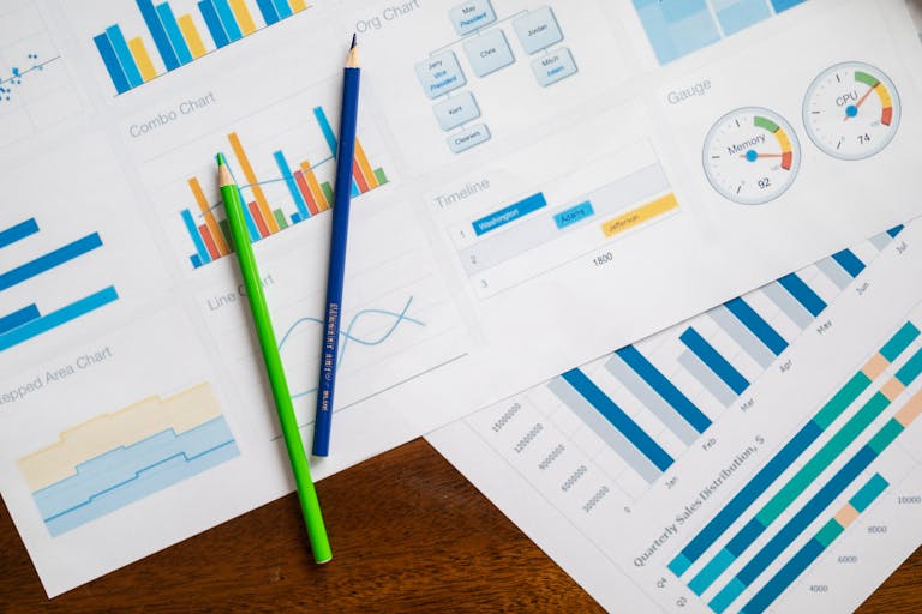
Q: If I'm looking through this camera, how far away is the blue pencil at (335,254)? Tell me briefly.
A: About 51.6 centimetres.
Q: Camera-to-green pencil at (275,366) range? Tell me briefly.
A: Depth: 51.6 centimetres.
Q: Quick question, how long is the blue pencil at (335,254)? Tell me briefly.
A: Approximately 17.3 centimetres.
